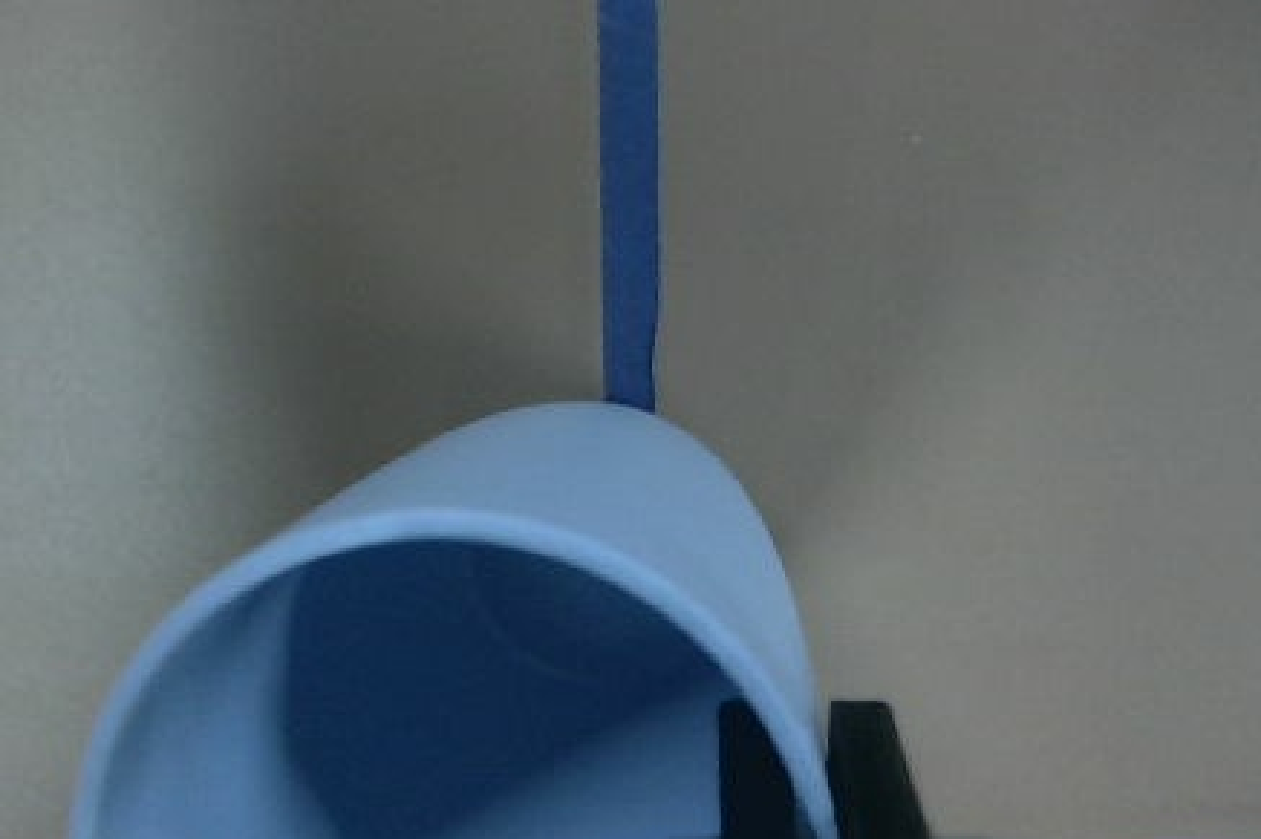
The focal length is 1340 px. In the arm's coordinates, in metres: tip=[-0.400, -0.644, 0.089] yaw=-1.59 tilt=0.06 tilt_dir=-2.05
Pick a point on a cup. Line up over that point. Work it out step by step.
Cup: at (463, 704)
Spot straight below the gripper: (769, 649)
Error right in the image: about -0.048 m
Error up in the image: about -0.014 m
Image right, in the arm's axes = (cos(yaw), sin(yaw)) = (cos(-1.59), sin(-1.59)) = (-0.019, -1.000)
Image up, in the arm's axes = (-sin(yaw), cos(yaw)) = (1.000, -0.019)
Move = error right * image right + error up * image up = -0.048 * (-0.019, -1.000) + (-0.014) * (1.000, -0.019) = (-0.013, 0.048) m
New position = tip + move = (-0.400, -0.644) + (-0.013, 0.048) = (-0.413, -0.596) m
Length of the move = sqrt((-0.013)^2 + 0.048^2) = 0.050 m
Lined up before moving (within 0.02 m)? 0.050 >= 0.02, so no
